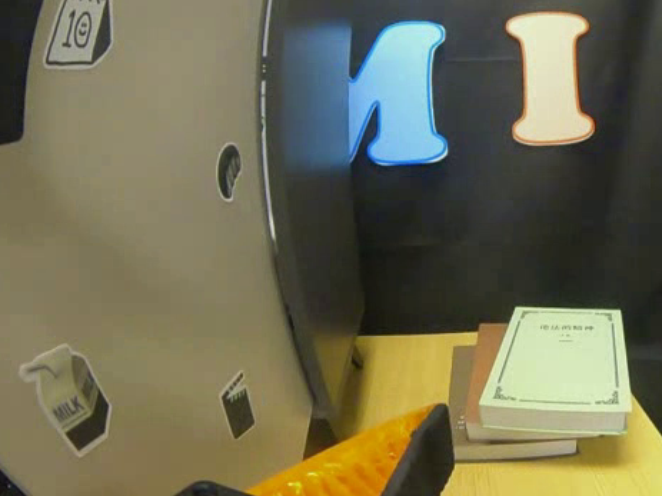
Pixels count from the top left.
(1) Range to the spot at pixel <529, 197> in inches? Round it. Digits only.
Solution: 29
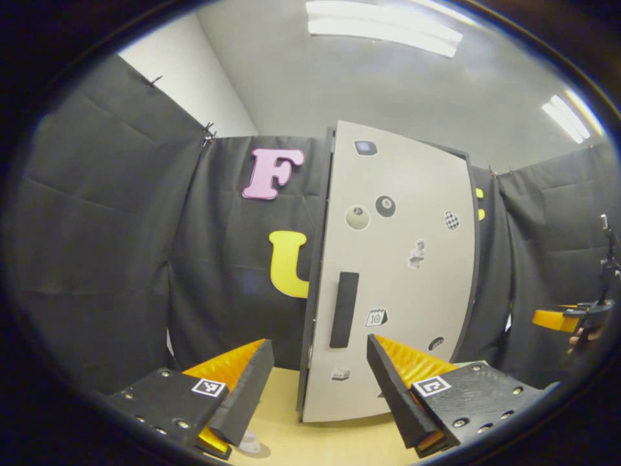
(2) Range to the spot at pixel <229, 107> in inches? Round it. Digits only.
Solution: 70
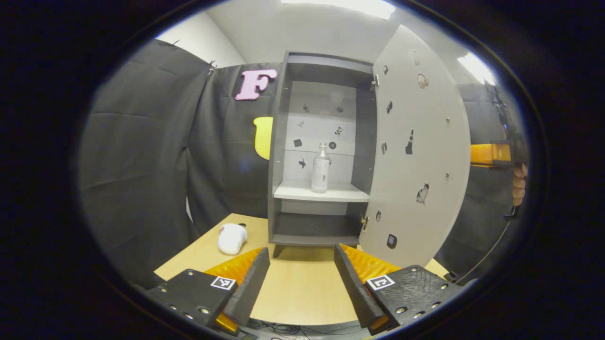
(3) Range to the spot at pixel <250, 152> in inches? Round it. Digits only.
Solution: 37
